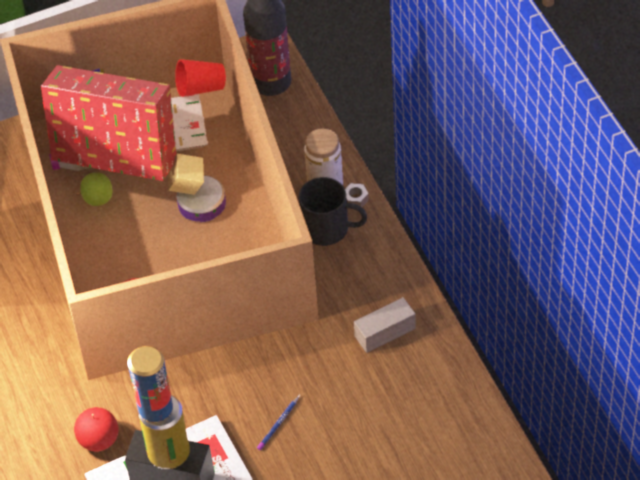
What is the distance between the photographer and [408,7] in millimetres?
3897

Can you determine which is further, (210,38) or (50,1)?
(50,1)

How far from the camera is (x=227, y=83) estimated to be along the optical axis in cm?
380.3

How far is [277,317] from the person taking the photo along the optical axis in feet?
11.259

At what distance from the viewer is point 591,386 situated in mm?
3664

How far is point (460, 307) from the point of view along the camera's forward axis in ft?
14.123

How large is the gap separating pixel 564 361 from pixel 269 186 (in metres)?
0.652

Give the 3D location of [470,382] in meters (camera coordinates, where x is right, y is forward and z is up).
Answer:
(0.248, 3.379, -0.235)

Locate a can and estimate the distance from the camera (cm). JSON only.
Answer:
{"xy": [150, 383], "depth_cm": 300.0}

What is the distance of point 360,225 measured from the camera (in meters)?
3.552

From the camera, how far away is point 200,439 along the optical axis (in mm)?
3315

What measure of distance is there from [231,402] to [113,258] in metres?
0.370

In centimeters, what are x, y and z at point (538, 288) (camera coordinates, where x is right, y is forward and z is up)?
(40.0, 375.4, -8.9)

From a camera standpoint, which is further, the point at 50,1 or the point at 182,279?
the point at 50,1

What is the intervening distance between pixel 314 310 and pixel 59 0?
69.22 inches

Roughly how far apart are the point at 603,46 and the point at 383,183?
64.8 centimetres

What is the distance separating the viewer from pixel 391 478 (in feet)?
10.746
